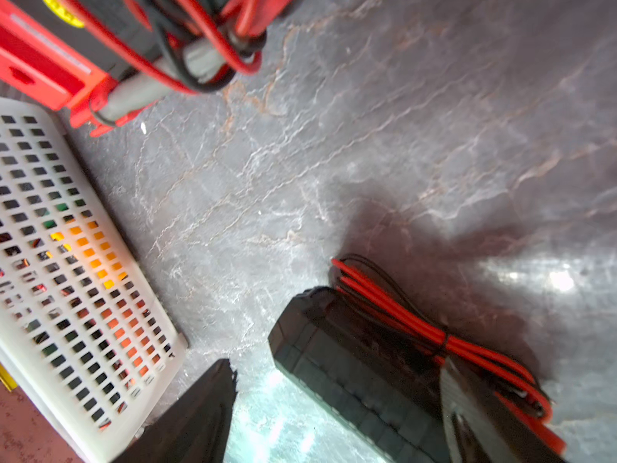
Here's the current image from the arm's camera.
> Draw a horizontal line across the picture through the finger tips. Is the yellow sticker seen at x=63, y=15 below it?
No.
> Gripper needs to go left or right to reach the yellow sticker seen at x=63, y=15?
Looks like left.
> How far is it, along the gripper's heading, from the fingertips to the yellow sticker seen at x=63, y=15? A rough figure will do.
The yellow sticker seen at x=63, y=15: 0.05 metres.
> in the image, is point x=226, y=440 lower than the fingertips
Yes.
